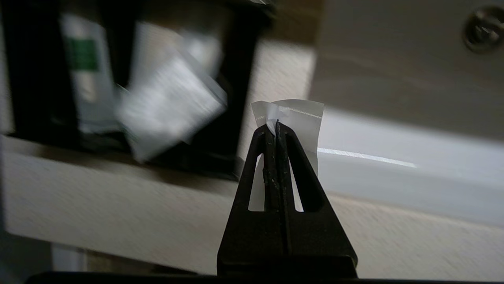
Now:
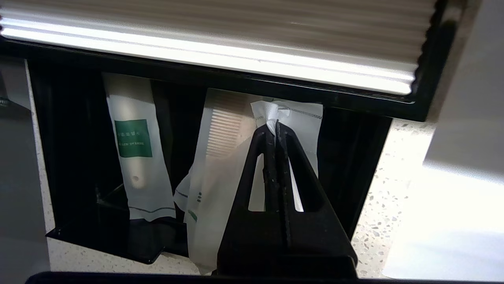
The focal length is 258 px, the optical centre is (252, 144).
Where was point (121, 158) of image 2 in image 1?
[71, 71]
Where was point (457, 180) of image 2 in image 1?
[366, 128]
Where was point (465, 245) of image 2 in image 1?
[373, 182]
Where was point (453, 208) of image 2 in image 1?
[364, 151]
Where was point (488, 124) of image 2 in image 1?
[384, 79]
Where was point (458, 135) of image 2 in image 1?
[363, 89]
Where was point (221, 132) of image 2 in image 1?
[154, 44]
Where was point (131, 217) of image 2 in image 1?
[80, 128]
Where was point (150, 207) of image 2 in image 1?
[99, 120]
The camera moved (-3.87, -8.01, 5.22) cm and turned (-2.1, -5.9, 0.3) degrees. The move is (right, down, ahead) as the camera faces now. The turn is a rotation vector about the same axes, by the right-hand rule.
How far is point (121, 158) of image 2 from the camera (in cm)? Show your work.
Same point in image 1: (71, 71)
Lens distortion: small
With the camera's turn undone = (71, 71) rotated by (2.1, 5.9, -0.3) degrees = (106, 66)
Shift in y = 66 - 158 = -92 px
Pixels from centre = 66 - 144 = -78 px
Depth = (focal length × move down - pixels from centre × move ahead) / shift = (258 × (-8.01) - (-78) × 5.22) / (-92) = (-2066.58 - (-407.16)) / (-92) = -1659.42 / (-92) = 18.0 cm
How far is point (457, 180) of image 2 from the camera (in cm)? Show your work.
Same point in image 1: (366, 128)
Lens distortion: small
With the camera's turn undone = (366, 128) rotated by (2.1, 5.9, -0.3) degrees = (400, 117)
Shift in y = 117 - 180 = -63 px
Pixels from centre = 117 - 144 = -27 px
Depth = (focal length × move down - pixels from centre × move ahead) / shift = (258 × (-8.01) - (-27) × 5.22) / (-63) = (-2066.58 - (-140.94)) / (-63) = -1925.64 / (-63) = 30.6 cm
